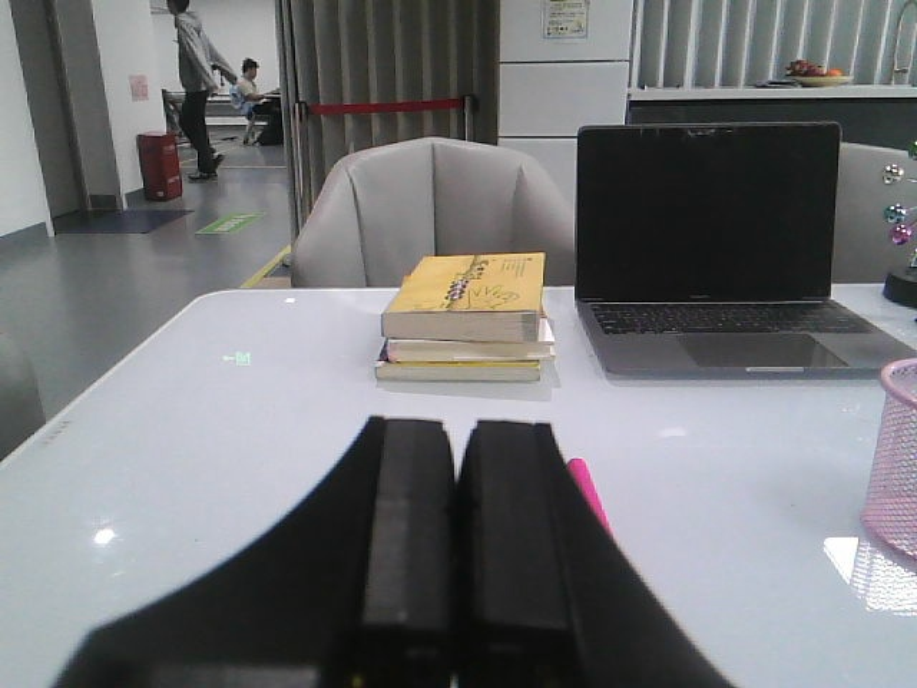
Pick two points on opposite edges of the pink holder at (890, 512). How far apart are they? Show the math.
Actual size ≈ 10.4 cm
Edge pixels: (889, 364), (889, 543)
Size in the image = 543 − 364 = 179 px
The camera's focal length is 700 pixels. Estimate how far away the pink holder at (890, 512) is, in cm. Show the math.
Depth = focal length × actual size ÷ size in the image = 700 × 10.4 ÷ 179 = 40.7 cm
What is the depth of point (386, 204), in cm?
117.5
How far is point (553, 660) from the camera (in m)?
0.068
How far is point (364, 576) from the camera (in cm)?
7.7
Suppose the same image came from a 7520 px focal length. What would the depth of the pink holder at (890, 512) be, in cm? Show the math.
Depth = focal length × actual size ÷ size in the image = 7520 × 10.4 ÷ 179 = 436.9 cm
